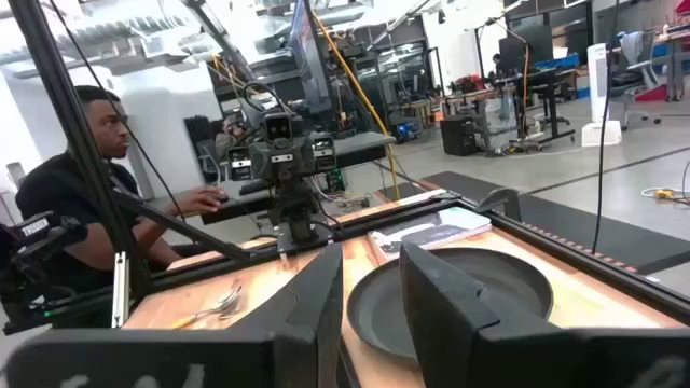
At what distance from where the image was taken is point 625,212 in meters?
2.408

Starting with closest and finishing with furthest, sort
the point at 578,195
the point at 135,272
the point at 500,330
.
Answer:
the point at 500,330
the point at 135,272
the point at 578,195

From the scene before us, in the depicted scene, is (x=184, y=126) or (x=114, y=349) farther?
(x=184, y=126)

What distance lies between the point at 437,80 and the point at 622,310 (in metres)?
5.930

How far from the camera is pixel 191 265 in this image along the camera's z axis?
2.657ft

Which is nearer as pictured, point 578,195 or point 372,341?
point 372,341

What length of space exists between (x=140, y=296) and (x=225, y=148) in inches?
15.05

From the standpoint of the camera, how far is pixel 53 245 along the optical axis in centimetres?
67.3

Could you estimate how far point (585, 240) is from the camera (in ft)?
7.132

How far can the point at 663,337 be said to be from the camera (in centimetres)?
3.5

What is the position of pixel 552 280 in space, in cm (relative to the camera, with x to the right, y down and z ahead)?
(28.1, 11.1, 46.4)

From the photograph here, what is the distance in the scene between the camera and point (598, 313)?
388 millimetres

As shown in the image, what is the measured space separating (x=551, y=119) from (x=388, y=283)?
514.8 cm

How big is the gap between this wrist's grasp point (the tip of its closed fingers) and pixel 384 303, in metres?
0.418

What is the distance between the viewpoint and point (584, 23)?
5.115 meters

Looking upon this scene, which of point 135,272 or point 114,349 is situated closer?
point 114,349

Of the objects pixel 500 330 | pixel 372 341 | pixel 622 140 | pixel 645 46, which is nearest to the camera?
pixel 500 330

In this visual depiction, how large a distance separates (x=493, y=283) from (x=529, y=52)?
17.020 ft

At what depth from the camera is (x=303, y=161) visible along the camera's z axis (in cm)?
60.2

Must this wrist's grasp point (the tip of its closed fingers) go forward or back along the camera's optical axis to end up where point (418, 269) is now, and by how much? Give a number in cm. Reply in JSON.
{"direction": "back", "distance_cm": 2.4}

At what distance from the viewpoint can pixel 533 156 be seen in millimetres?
4338

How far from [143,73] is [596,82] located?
5923 mm

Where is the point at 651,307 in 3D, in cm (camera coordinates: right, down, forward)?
(33.6, 11.9, 37.6)

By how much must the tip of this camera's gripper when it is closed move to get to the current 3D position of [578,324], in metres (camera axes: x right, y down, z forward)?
(0.247, 0.120, 0.268)

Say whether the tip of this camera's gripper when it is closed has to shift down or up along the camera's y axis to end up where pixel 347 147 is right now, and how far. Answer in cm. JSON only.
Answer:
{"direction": "up", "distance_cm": 20.1}

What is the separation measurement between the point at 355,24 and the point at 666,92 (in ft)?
14.802

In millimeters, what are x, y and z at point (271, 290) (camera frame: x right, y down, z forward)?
(-130, 169, 636)
